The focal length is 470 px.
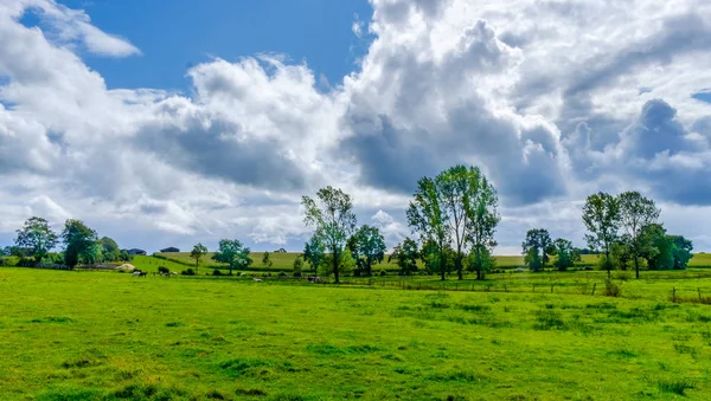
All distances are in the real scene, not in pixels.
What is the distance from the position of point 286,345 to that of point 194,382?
6336 millimetres

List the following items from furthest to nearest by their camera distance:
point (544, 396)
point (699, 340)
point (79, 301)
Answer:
1. point (79, 301)
2. point (699, 340)
3. point (544, 396)

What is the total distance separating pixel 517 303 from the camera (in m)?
43.9

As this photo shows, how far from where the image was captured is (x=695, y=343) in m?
25.7

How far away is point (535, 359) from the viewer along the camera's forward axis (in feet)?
69.4

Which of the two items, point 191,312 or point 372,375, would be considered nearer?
point 372,375

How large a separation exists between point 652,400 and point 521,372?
4.55m

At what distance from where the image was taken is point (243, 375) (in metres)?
17.6

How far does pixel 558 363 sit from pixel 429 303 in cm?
2372

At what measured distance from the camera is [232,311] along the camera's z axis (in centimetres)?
3619

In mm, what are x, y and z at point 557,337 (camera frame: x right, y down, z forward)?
(11738, 7986, 27141)

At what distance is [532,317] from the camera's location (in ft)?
115

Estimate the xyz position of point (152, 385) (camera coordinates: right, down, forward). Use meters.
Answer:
(-6.84, 6.22, 15.72)

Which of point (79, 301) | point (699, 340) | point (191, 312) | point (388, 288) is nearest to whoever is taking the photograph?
point (699, 340)

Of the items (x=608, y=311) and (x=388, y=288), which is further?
(x=388, y=288)

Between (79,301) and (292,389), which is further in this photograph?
(79,301)

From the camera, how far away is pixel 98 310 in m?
34.7

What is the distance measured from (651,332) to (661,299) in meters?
22.9

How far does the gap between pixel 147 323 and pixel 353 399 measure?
18744 millimetres

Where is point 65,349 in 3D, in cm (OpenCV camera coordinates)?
(-1335, 688, 2153)

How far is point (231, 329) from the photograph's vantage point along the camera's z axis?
2697 cm

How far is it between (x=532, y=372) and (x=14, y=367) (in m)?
20.5

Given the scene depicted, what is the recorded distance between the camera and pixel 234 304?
41.4 metres
